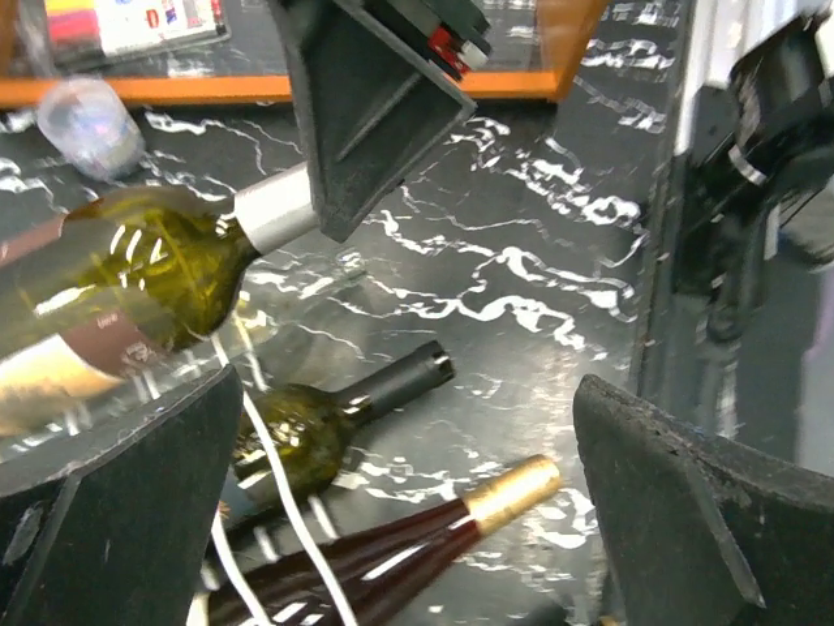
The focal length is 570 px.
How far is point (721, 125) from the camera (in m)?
0.48
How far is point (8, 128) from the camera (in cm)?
46.7
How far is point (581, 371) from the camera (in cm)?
41.6
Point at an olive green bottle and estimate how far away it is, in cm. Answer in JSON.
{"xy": [110, 287], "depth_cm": 24.5}
